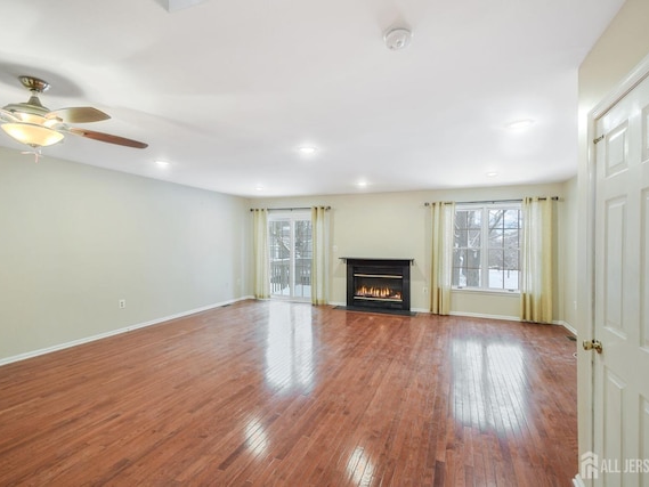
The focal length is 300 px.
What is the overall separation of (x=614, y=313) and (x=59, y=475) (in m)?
3.23

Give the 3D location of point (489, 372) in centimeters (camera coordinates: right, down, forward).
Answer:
(186, 144, 325)

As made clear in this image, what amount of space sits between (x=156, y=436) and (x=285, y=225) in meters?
5.60

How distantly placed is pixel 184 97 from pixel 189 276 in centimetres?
455

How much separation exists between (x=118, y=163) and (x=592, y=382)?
5491mm

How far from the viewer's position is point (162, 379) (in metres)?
3.20

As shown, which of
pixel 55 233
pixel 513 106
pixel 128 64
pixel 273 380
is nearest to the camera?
pixel 128 64

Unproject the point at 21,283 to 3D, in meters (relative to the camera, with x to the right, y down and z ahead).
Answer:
(-3.72, 0.49, 3.81)

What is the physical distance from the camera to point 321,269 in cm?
692

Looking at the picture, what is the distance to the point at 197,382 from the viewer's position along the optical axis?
3.10 meters

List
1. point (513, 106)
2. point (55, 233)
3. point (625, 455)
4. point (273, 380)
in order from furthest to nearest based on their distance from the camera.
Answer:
point (55, 233), point (273, 380), point (513, 106), point (625, 455)

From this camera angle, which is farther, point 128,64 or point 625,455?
point 128,64

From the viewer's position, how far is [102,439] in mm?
2237

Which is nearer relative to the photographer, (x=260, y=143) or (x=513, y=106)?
(x=513, y=106)

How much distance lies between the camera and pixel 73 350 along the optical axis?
4081 millimetres

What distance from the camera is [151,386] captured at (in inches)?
120

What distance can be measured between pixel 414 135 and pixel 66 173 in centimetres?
462

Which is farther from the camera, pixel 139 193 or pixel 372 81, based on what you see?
pixel 139 193

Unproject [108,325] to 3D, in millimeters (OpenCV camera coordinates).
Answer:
(-3296, 1261, 4703)

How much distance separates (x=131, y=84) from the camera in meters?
2.05

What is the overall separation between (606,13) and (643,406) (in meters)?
1.69

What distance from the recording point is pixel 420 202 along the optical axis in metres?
6.09

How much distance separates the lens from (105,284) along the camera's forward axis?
4677mm
